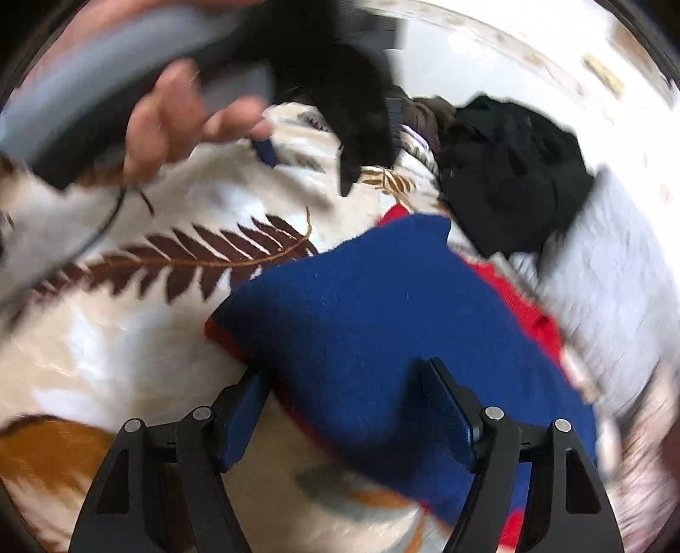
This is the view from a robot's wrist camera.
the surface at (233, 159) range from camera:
17.5 centimeters.
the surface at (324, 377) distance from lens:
9.8 centimeters.
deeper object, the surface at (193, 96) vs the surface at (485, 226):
The surface at (485, 226).
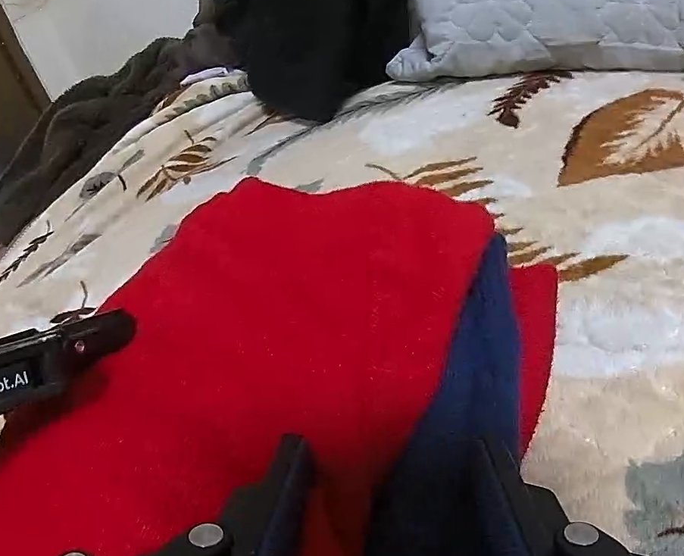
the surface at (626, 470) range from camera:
10.9 centimeters.
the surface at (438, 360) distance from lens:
12.4 centimeters.
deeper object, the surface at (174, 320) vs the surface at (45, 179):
The surface at (45, 179).
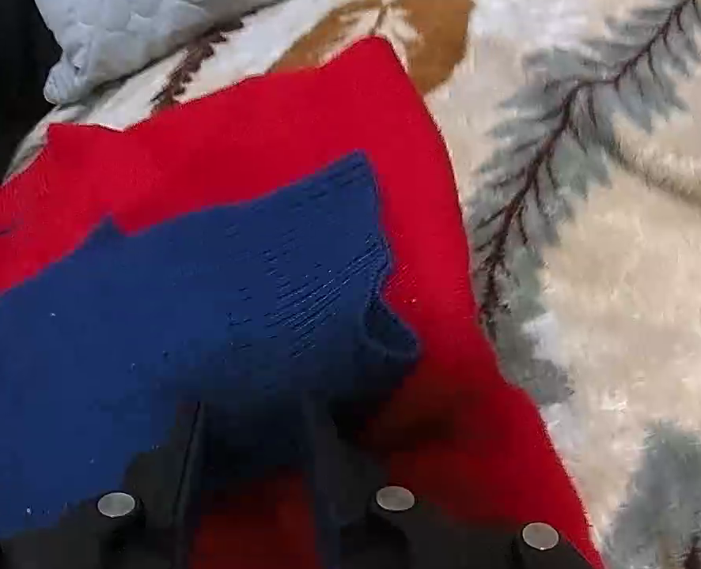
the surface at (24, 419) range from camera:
12.4 centimeters.
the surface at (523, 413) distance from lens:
10.2 centimeters.
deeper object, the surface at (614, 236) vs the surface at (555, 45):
The surface at (555, 45).
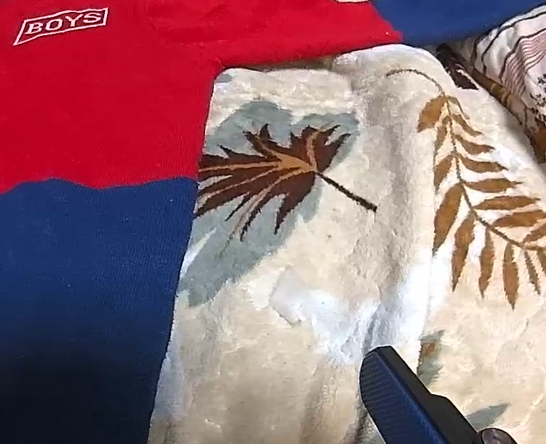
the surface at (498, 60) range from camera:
28.8 centimeters.
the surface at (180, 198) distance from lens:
19.4 centimeters.
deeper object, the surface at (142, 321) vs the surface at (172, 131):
The surface at (172, 131).
